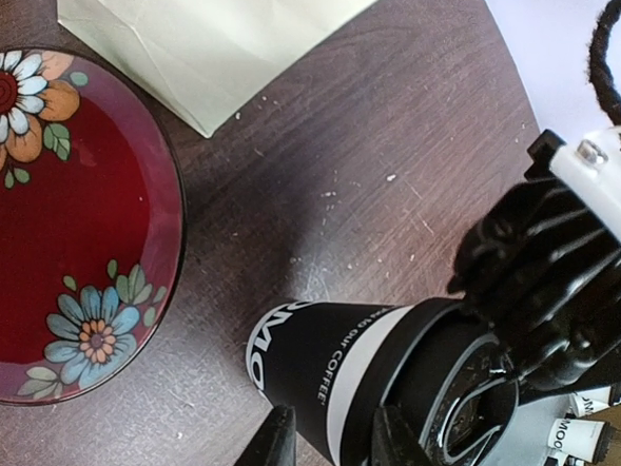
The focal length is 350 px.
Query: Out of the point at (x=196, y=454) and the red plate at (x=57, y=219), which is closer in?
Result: The red plate at (x=57, y=219), by the look of it.
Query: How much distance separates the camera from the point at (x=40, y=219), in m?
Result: The camera is 0.128 metres from the point at (x=40, y=219).
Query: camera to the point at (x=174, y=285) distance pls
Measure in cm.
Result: About 15.2 centimetres from the camera.
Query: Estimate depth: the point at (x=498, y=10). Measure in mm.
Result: Estimated at 411 millimetres.
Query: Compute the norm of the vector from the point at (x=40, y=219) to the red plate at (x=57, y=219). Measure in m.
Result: Just about 0.008 metres.
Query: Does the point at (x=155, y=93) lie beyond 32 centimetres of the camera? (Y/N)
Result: N
